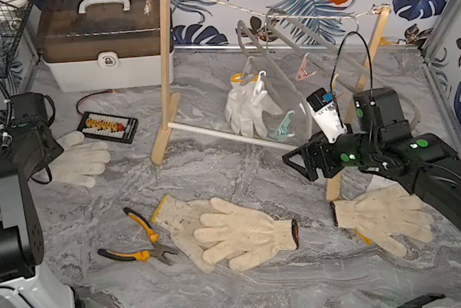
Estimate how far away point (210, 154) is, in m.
1.013
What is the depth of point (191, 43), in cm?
127.9
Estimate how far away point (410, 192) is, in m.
0.583
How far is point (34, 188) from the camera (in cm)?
95.9
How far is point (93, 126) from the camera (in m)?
1.042
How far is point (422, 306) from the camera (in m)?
0.661
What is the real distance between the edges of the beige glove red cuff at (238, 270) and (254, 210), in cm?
12.8
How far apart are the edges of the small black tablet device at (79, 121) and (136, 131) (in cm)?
14.6
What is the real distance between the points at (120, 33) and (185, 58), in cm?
27.8
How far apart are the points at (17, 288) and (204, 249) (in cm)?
41.7
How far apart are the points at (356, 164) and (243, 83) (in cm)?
30.1
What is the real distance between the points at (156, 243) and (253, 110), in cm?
35.7
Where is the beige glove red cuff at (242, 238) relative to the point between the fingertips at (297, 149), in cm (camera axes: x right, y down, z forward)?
-10.4, 19.4, 5.9
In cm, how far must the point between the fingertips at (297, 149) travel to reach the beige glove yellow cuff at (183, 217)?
29.4
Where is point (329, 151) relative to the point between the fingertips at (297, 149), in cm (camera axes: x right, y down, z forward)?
3.5, -1.0, -9.9
